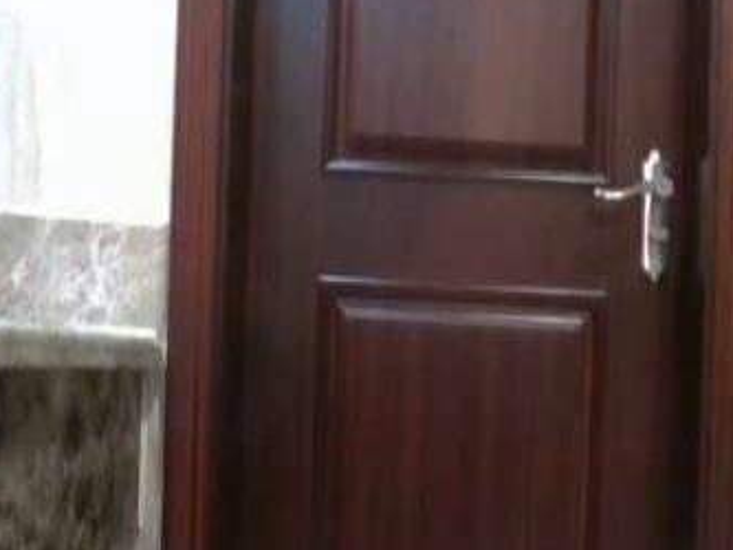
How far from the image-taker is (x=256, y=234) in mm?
1133

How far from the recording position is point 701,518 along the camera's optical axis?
92.9 cm

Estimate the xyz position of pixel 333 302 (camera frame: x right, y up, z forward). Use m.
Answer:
(-0.045, -0.034, 1.114)

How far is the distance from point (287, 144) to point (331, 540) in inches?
18.27

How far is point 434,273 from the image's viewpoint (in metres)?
1.101

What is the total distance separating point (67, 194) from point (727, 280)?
0.931 meters

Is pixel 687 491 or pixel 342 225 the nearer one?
pixel 687 491

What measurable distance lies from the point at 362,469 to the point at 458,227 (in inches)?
12.51

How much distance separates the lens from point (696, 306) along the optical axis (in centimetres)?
99.4

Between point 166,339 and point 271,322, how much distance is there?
168 millimetres

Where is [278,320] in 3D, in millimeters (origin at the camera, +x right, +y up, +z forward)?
(-130, -55, 1120)

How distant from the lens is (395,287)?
1.106 meters

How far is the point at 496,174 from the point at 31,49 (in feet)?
2.256

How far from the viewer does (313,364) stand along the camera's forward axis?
1.109m

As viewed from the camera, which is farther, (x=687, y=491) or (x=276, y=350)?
(x=276, y=350)

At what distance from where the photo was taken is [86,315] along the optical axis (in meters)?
1.029

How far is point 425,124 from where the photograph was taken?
3.677 ft

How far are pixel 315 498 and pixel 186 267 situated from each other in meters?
0.323

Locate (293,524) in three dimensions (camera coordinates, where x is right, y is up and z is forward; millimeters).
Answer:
(-108, -290, 1094)

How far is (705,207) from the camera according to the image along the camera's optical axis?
3.233 feet

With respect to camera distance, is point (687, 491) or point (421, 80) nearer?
point (687, 491)
